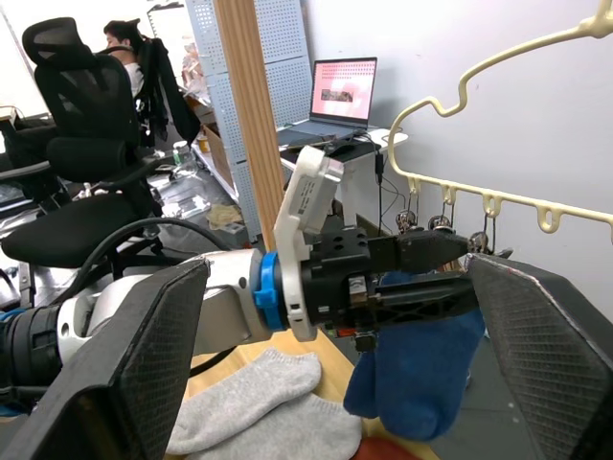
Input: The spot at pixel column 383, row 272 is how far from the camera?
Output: 9.9 in
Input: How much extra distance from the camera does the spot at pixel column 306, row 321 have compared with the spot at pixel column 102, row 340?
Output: 5.8 in
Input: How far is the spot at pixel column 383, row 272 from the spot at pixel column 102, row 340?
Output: 8.1 in
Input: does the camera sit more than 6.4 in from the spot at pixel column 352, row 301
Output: yep
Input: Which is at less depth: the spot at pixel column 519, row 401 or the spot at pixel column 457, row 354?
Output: the spot at pixel column 519, row 401
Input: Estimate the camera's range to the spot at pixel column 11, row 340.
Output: 8.4 in
